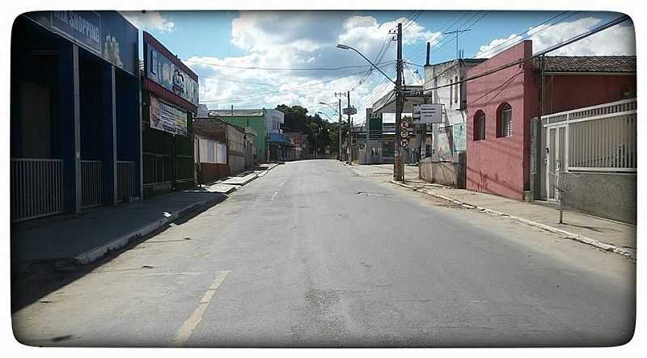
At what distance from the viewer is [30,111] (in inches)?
639

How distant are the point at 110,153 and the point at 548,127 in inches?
505

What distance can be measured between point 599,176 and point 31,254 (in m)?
12.1

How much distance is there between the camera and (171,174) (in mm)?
24062

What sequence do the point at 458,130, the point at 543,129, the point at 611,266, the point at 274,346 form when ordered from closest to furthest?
the point at 274,346 < the point at 611,266 < the point at 543,129 < the point at 458,130

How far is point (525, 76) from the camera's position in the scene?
18.5 meters

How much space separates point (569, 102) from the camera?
1884cm

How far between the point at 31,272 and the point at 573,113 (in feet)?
43.6

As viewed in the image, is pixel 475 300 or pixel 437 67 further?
pixel 437 67

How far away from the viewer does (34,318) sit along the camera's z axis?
20.3ft

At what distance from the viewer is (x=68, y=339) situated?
5531 millimetres

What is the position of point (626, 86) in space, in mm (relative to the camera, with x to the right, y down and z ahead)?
(8982, -2758, 17391)

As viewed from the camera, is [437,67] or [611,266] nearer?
[611,266]

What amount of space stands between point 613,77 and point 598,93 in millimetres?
770

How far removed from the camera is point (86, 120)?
17656mm

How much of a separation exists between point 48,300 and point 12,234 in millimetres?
1982

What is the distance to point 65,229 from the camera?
12000 millimetres

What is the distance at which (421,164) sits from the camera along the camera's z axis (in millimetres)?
35000

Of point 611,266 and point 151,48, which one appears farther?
point 151,48

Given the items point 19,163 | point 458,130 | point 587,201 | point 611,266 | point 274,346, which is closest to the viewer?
point 274,346

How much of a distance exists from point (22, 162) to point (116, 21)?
6.02 metres

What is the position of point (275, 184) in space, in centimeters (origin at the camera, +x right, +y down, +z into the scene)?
(-256, 30, 3122)

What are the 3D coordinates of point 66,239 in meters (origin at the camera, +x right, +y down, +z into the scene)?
(-4.66, 1.10, 10.64)
